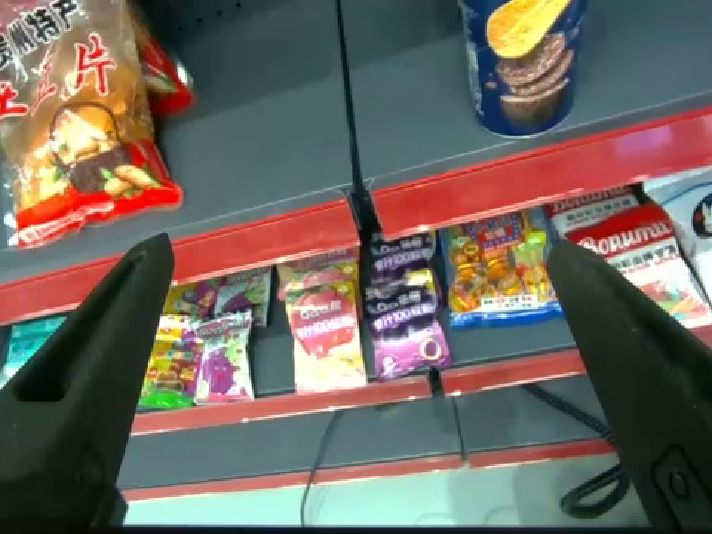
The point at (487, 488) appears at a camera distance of one hundred one centimetres.
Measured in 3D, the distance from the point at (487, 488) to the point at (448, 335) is forty-nine centimetres.
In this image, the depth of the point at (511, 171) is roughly thirty-four centimetres.
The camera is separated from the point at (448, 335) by seventy-one centimetres.
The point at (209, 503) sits one hundred twelve centimetres from the camera.
